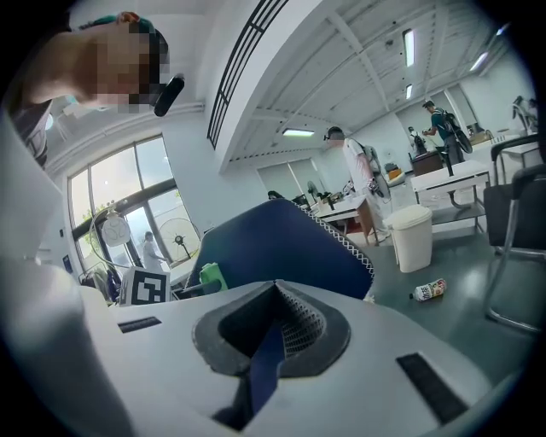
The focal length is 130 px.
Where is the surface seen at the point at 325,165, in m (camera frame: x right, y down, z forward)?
(2.682, -2.695, 6.023)

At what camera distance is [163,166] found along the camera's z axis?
2.916 metres

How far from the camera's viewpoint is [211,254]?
1.060ft

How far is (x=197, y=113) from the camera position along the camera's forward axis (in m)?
3.278

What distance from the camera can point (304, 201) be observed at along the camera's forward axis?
444.1cm

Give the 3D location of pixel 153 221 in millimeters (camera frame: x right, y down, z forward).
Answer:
(-3123, 91, 2680)

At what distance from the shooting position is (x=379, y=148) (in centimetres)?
397.0

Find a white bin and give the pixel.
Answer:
(412,235)

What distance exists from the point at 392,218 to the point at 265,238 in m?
0.912

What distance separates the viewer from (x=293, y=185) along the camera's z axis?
16.486ft

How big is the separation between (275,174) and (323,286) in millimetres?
4824

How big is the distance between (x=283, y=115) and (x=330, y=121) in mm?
2254

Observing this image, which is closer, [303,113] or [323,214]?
[323,214]

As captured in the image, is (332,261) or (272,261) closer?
(332,261)

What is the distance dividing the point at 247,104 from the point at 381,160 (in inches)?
218.36

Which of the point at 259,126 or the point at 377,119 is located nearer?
the point at 259,126

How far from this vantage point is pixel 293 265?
0.243 metres

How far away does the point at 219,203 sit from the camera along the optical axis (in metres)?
3.419
